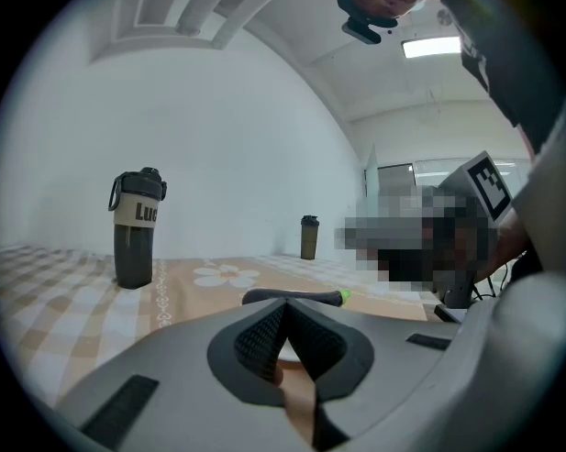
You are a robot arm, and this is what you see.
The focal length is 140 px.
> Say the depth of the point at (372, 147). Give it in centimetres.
The point at (372, 147) sits about 149.9 cm away.
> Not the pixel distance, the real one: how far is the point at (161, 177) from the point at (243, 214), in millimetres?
Somewhere around 344 mm.
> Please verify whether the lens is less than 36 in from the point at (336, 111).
no
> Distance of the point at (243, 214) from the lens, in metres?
Looks like 0.595 m.
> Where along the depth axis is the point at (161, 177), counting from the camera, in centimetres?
The point at (161, 177) sits about 36.4 cm away.
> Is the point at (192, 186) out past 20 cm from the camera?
yes
